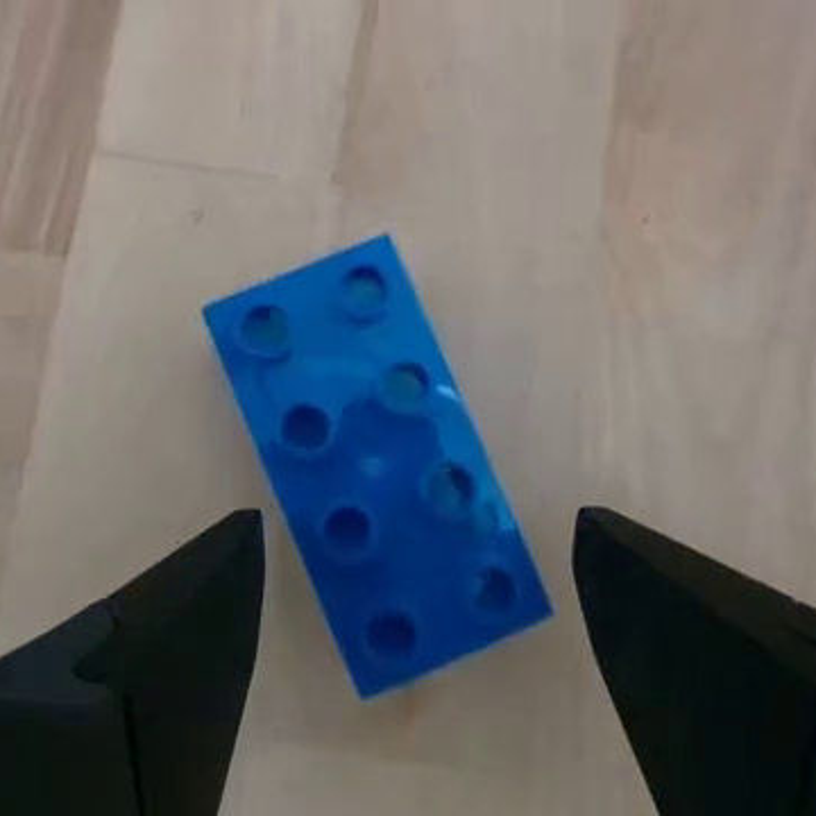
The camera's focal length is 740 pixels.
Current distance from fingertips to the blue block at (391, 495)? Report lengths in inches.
0.3
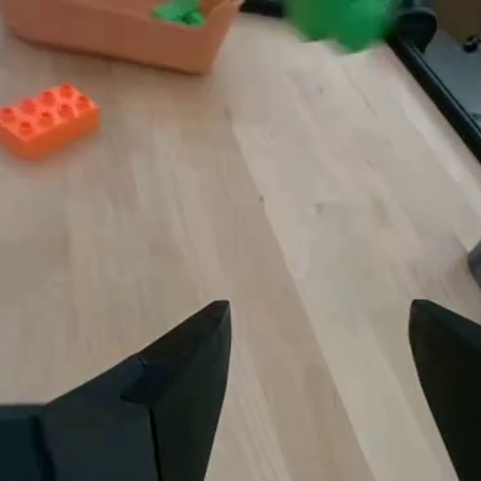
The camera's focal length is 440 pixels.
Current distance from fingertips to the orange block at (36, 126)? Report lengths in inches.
10.3
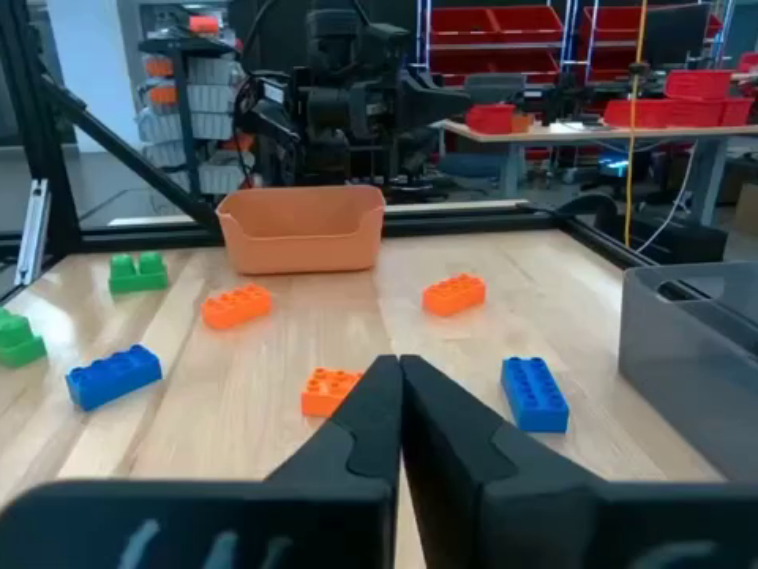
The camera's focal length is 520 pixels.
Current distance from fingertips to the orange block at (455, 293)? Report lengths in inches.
16.4
